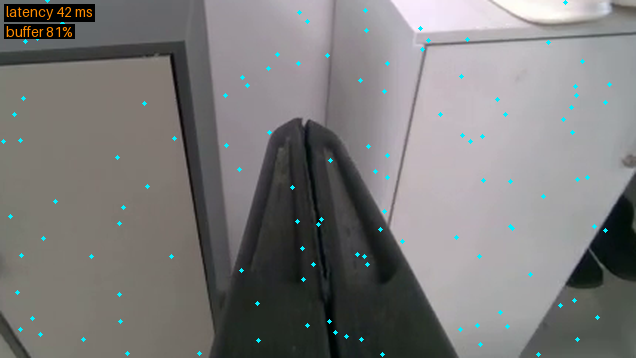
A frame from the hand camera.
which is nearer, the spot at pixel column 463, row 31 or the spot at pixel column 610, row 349 The spot at pixel column 463, row 31.
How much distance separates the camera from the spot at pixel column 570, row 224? 18.6 inches.
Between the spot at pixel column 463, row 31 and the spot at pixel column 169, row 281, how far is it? 12.8 inches.
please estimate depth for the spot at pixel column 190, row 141 13.5 inches.
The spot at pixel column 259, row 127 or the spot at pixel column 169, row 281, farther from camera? The spot at pixel column 259, row 127.
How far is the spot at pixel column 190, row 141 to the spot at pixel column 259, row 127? 11.2 inches.
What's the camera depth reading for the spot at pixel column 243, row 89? 23.0 inches.
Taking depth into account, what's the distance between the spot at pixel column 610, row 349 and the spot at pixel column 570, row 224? 14.2 inches.
